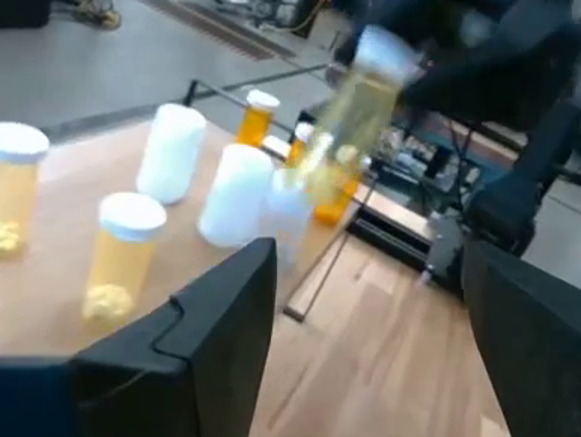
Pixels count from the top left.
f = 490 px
Input: Compared with 0.4 inches, is the yellow medicine bottle at (x=131, y=213) wider? Yes or no?
Output: Yes.
Input: To put the yellow pill bottle at (x=11, y=143) where the yellow medicine bottle at (x=131, y=213) is, should it go right or left in the photo?
Output: Right.
Input: Looking at the picture, is the yellow medicine bottle at (x=131, y=213) down or up from the yellow pill bottle at (x=11, y=143)? Just say which.
Output: Down.
